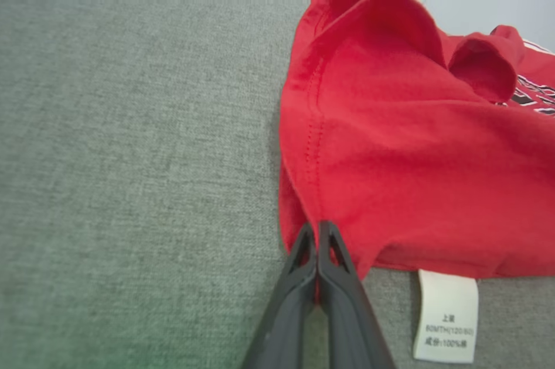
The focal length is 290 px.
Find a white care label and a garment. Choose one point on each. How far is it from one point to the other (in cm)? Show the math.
White care label: pixel (447, 325), depth ≈ 10.3 cm
Garment: pixel (489, 159), depth ≈ 14.0 cm
Difference in the image plane ≈ 7.6 cm
Depth difference = 14.0 - 10.3 = 3.7 cm
Total distance = √(difference in the image plane² + depth difference²) = √(7.6² + 3.7²) = 8.5 cm
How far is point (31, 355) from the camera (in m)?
0.068
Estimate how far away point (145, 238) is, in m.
0.088
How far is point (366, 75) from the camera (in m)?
0.153
